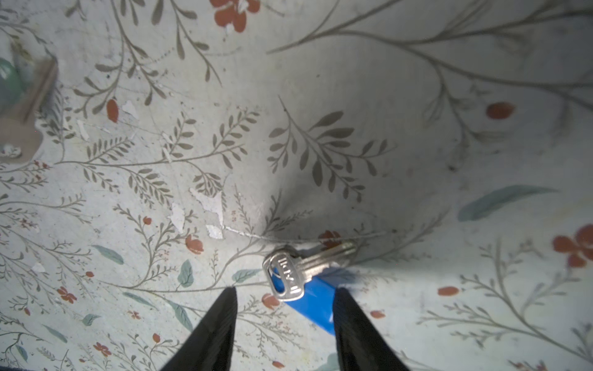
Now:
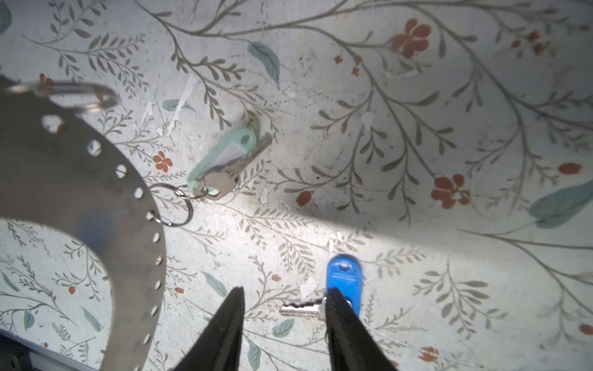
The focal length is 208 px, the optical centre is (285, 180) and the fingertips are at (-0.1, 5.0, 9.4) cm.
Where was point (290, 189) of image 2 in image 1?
[96, 107]
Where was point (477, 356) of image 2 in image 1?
[382, 220]
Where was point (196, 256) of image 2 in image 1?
[78, 231]
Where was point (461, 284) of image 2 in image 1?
[314, 129]
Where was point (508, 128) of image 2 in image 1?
out of view
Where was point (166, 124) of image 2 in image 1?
out of view
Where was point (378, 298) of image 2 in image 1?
[244, 196]
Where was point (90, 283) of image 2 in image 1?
[33, 299]
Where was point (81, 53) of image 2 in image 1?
out of view
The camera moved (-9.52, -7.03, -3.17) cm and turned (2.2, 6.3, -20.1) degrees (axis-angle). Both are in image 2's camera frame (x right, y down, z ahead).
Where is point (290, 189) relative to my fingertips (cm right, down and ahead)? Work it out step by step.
Match in image 1: (96, 107)
Lens distortion: small
Corrected for the turn = (96, 107) rotated by (-2.2, -6.3, 20.1) degrees = (95, 39)
Parallax in x = 95 - 290 = -195 px
Pixels from centre = 95 - 285 = -190 px
Depth = (focal length * move right - pixels from centre * move ahead) / parallax = (208 * (-9.52) - (-190) * (-3.17)) / (-195) = (-1980.16 - 602.3) / (-195) = -2582.46 / (-195) = 13.2 cm
Right of the camera = (x - centre x) * depth / focal length = (290 - 285) * 13.2 / 208 = 0.3 cm
Down from the camera = (y - centre y) * depth / focal length = (189 - 180) * 13.2 / 208 = 0.6 cm
From the fingertips = (right, down, depth) - fingertips = (0.3, 0.6, 13.2) - (-0.1, 5.0, 9.4) = (0.4, -4.4, 3.8) cm
Is that point where the fingertips would close? no
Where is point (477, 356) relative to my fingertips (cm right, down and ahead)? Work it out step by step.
Match in image 1: (382, 220)
Lens distortion: small
Corrected for the turn = (382, 220) rotated by (-2.2, -6.3, 20.1) degrees = (337, 253)
Parallax in x = 337 - 477 = -140 px
Pixels from centre = 337 - 285 = 52 px
Depth = (focal length * move right - pixels from centre * move ahead) / parallax = (208 * (-9.52) - 52 * (-3.17)) / (-140) = (-1980.16 - (-164.84)) / (-140) = -1815.32 / (-140) = 13.0 cm
Right of the camera ~ 12.0 cm
Down from the camera ~ 10.3 cm
From the fingertips = (right, down, depth) - fingertips = (12.0, 10.3, 13.0) - (-0.1, 5.0, 9.4) = (12.1, 5.3, 3.6) cm
Is that point where the fingertips would close? no
